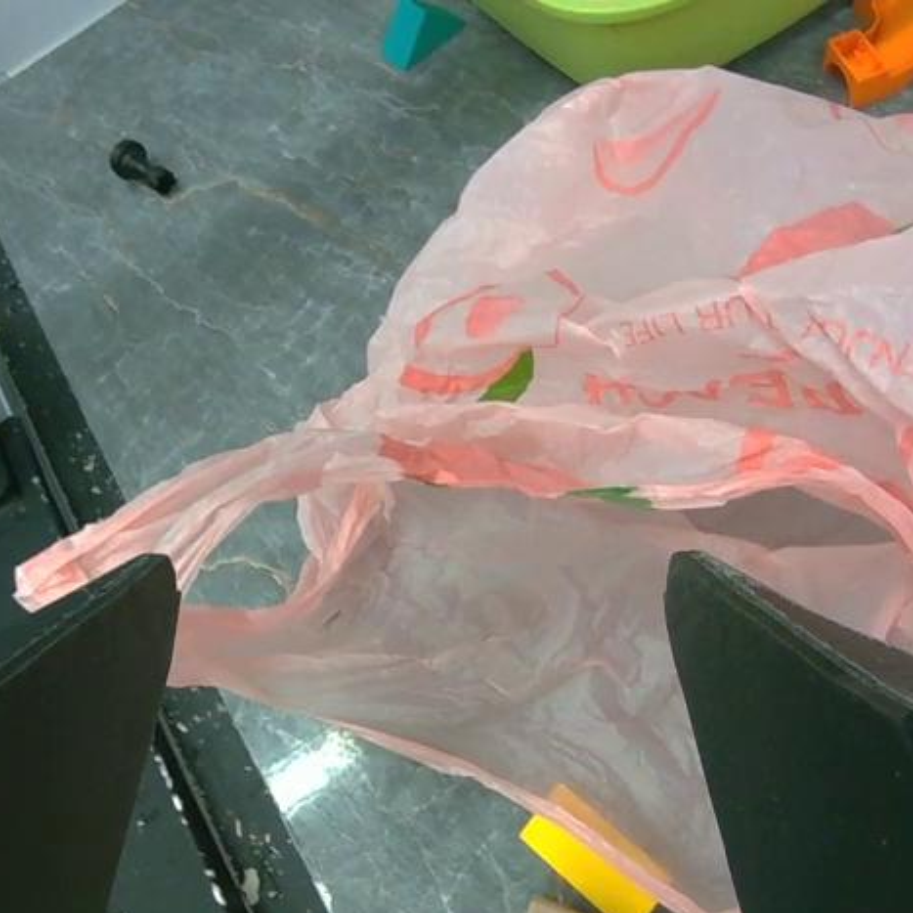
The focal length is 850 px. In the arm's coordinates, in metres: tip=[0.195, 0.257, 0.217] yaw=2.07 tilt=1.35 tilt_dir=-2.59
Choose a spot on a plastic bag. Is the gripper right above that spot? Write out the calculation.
Plastic bag: pixel (777, 391)
Where the gripper would land: (541, 740)
Error right in the picture ≈ 0.081 m
Error up in the picture ≈ 0.069 m
Picture right, in the arm's axes = (cos(yaw), sin(yaw)) = (cos(2.07), sin(2.07)) = (-0.479, 0.878)
Picture up, in the arm's axes = (-sin(yaw), cos(yaw)) = (-0.878, -0.479)
Move = error right × picture right + error up × picture up = 0.081 × (-0.479, 0.878) + 0.069 × (-0.878, -0.479) = (-0.099, 0.038) m
Target = tip + move = (0.195, 0.257) + (-0.099, 0.038) = (0.096, 0.295) m
Length of the move = √((-0.099)² + 0.038²) = 0.106 m
Lined up (within 0.02 m)? 0.106 ≥ 0.02, so no
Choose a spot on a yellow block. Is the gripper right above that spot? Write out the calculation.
Yellow block: pixel (591, 861)
Where the gripper would land: (541, 740)
Error right in the picture ≈ 0.016 m
Error up in the picture ≈ -0.042 m
Picture right, in the arm's axes = (cos(yaw), sin(yaw)) = (cos(2.07), sin(2.07)) = (-0.479, 0.878)
Picture up, in the arm's axes = (-sin(yaw), cos(yaw)) = (-0.878, -0.479)
Move = error right × picture right + error up × picture up = 0.016 × (-0.479, 0.878) + (-0.042) × (-0.878, -0.479) = (0.029, 0.034) m
Target = tip + move = (0.195, 0.257) + (0.029, 0.034) = (0.224, 0.291) m
Length of the move = √(0.029² + 0.034²) = 0.045 m
Lined up (within 0.02 m)? 0.045 ≥ 0.02, so no
